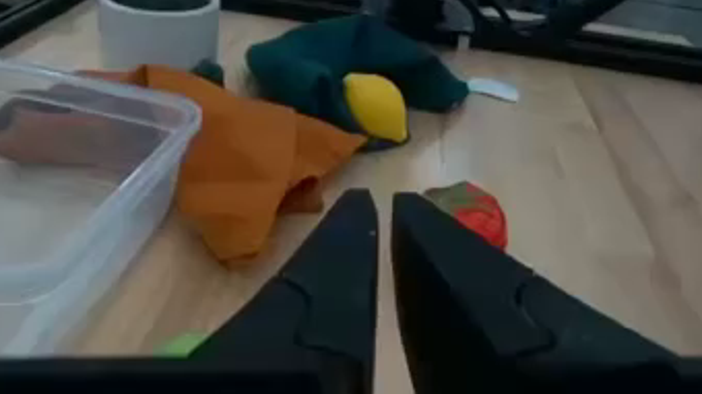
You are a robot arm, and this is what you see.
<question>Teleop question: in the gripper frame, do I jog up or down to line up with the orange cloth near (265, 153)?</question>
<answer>Down.</answer>
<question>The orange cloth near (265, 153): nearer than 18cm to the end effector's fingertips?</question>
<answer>No.</answer>
